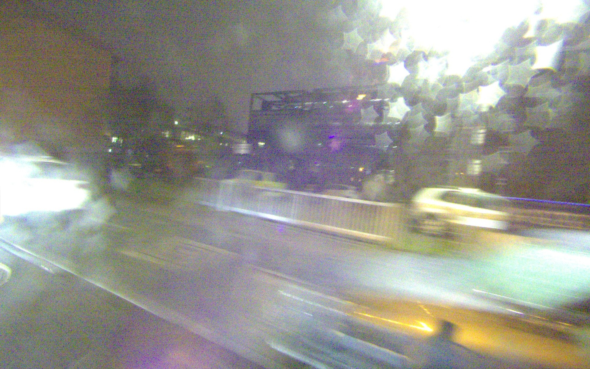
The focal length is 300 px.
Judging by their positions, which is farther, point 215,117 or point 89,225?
point 215,117

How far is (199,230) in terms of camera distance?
7544 mm

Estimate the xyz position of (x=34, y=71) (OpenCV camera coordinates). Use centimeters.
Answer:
(-2888, -1283, 3347)

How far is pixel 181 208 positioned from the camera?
1135 centimetres

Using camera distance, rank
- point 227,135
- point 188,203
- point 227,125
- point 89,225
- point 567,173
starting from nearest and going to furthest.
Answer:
point 89,225
point 188,203
point 567,173
point 227,135
point 227,125

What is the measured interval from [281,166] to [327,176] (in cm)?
949

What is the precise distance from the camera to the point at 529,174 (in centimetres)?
3542

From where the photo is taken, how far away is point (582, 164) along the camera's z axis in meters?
33.0

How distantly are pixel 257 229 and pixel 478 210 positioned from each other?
22.9 feet

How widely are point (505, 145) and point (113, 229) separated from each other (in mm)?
42507

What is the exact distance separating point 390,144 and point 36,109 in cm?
4675

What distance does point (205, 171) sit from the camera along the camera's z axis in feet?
54.5

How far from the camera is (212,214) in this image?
10.6 meters

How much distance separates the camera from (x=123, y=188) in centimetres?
1508

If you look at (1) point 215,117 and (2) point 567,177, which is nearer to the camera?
(2) point 567,177

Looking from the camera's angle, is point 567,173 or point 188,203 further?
point 567,173

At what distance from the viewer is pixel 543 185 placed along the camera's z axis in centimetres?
3473

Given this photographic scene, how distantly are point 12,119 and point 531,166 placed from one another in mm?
57990

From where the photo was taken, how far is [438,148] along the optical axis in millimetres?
40845

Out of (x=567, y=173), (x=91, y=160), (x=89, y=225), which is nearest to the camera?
(x=89, y=225)

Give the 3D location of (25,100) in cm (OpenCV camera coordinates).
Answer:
(-2963, -972, 3318)

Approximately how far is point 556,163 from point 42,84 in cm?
5863

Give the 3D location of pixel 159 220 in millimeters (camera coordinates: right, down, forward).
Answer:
(-3758, 722, 8362)
